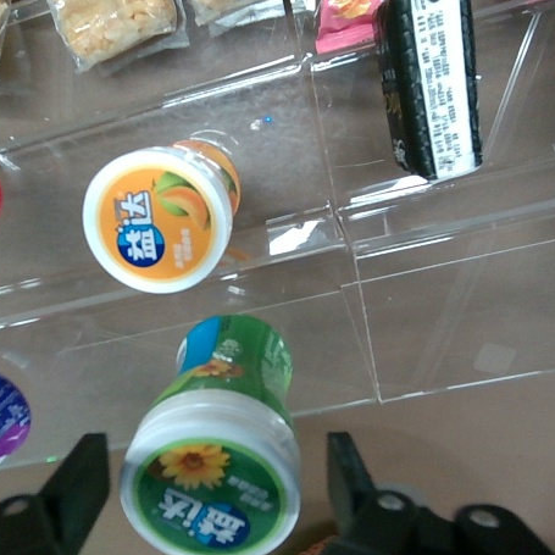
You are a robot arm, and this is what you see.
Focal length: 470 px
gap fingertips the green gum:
0.02 m.
